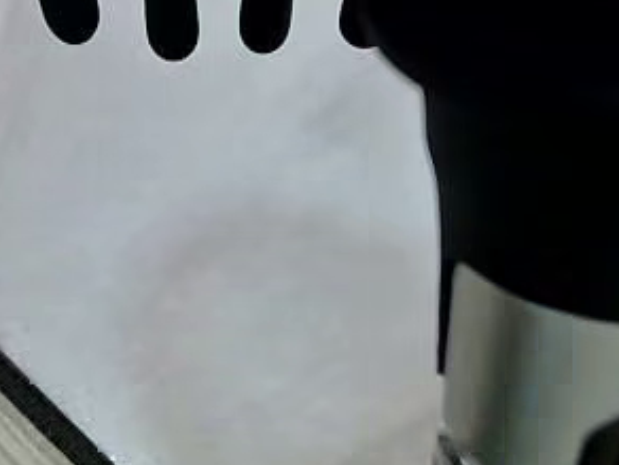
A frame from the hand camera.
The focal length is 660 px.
Q: Under 0.23 m from the camera, pixel (518,453)? (yes/no)
A: yes
Q: Please identify which of pixel (316,147) and pixel (463,164) is nearest the camera.
A: Pixel (463,164), by the look of it.
Q: Check if pixel (81,35) is closer to camera than pixel (331,71). (yes/no)
A: yes
Q: Is pixel (304,345) more distant from the camera than 0.3 m? (yes/no)
A: yes
Q: Tell me the distance between the camera and pixel (325,109).
A: 0.783 m or so.
Q: Pixel (331,71) to pixel (81,35), how far?
A: I get 0.622 m.
Q: What's the 3D distance pixel (325,109) to pixel (316,147)?
A: About 0.047 m, straight-line.
